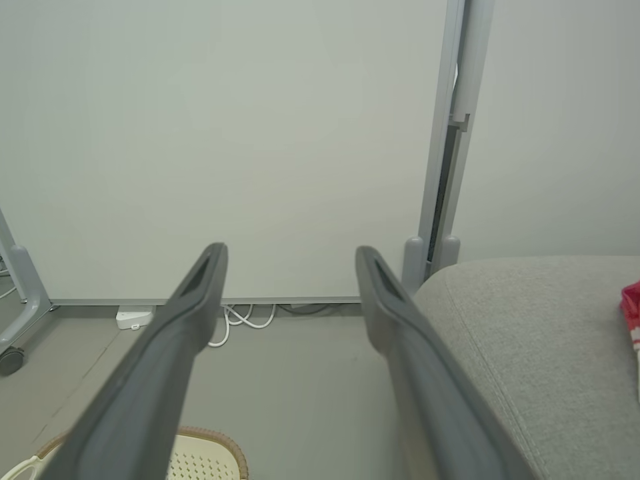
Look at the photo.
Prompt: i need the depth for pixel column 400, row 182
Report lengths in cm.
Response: 68.6 centimetres.

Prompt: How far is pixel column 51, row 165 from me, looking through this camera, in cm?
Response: 64.2 centimetres.

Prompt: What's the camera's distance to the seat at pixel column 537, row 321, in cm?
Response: 33.3 centimetres.

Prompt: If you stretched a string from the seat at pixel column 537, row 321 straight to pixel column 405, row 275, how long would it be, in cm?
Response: 45.5 centimetres.

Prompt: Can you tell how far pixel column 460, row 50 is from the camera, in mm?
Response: 588 millimetres.

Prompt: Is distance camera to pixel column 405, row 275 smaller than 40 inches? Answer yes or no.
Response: Yes.

